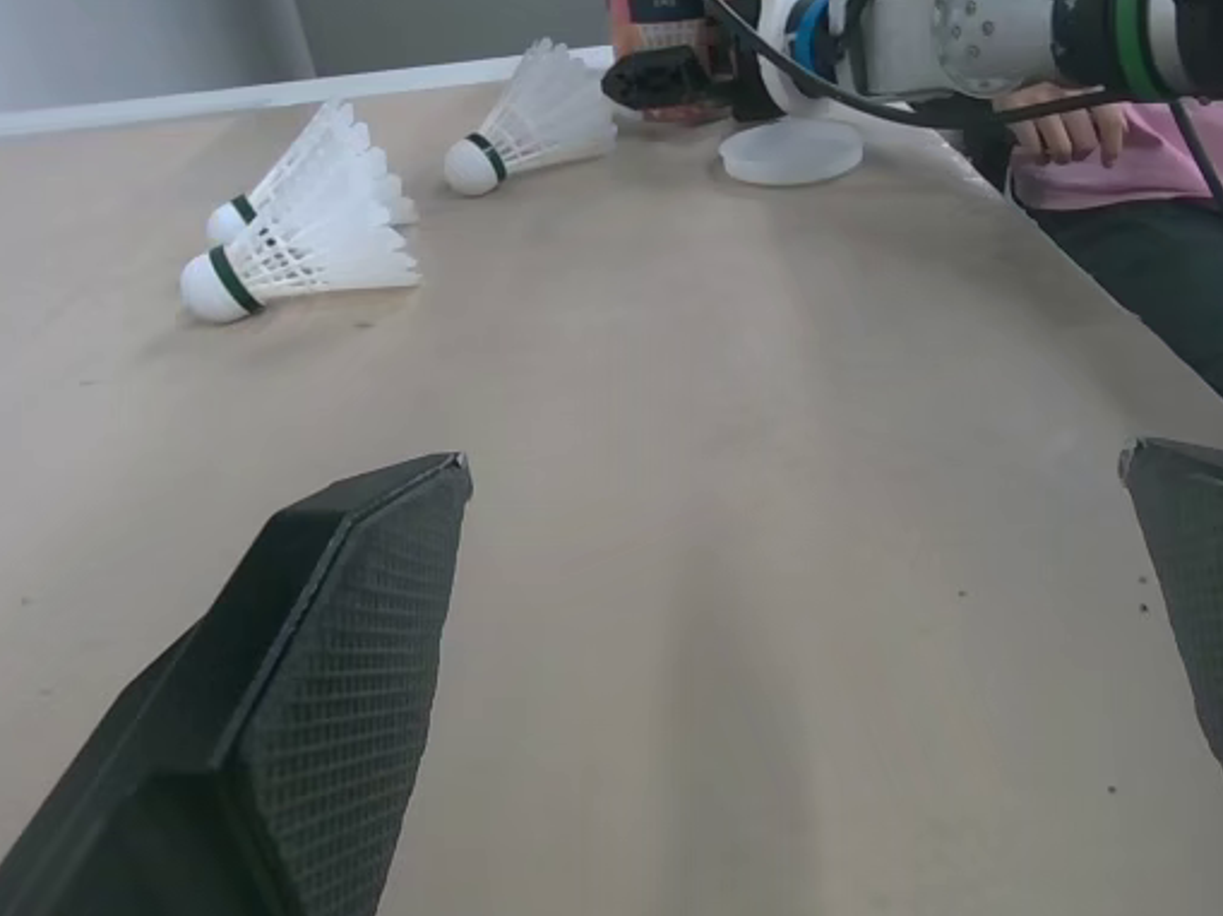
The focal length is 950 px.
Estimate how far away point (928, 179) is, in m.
0.476
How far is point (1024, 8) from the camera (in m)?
0.343
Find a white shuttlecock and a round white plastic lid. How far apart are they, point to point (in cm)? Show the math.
White shuttlecock: pixel (551, 119), depth ≈ 47.0 cm
Round white plastic lid: pixel (796, 150), depth ≈ 47.3 cm
Difference in the image plane ≈ 12.3 cm
Depth difference = 47.3 − 47.0 = 0.3 cm
Distance = √(difference in the image plane² + depth difference²) = √(12.3² + 0.3²) = 12.3 cm
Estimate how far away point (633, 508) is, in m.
0.250
